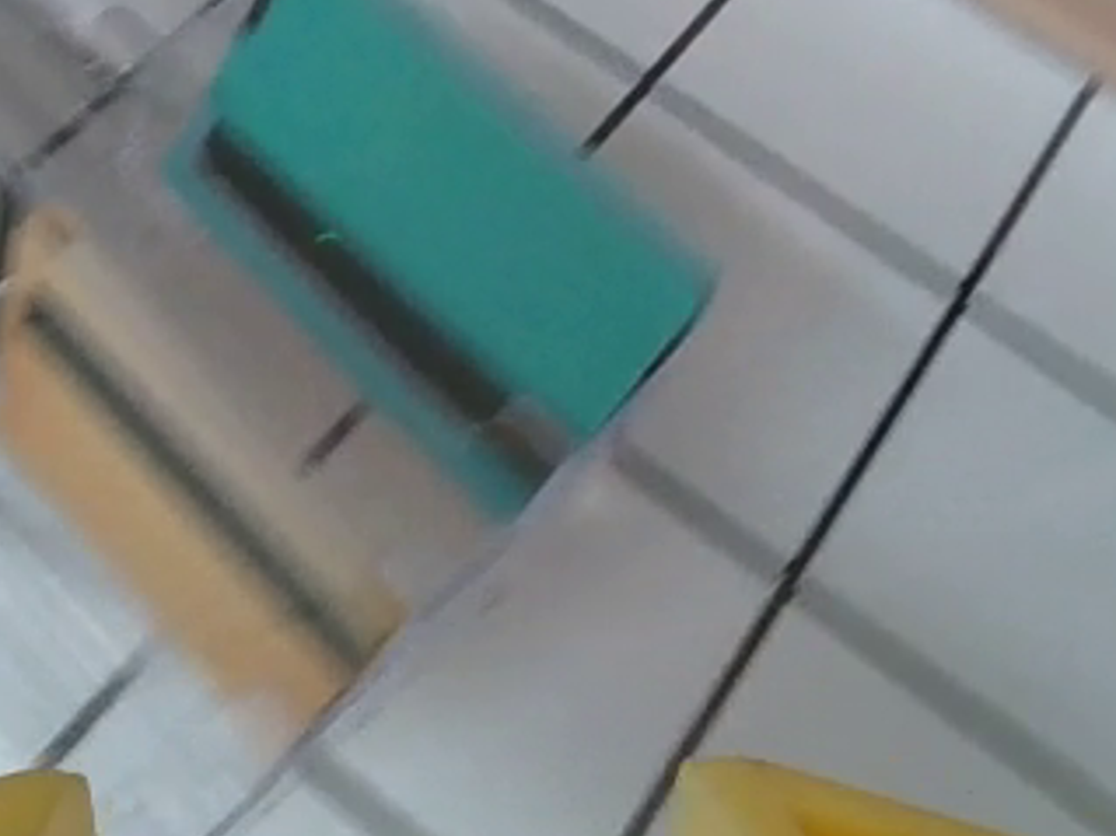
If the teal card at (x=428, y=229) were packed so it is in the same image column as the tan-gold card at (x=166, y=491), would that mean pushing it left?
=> yes
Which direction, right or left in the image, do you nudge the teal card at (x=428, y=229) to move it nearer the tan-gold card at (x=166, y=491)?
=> left
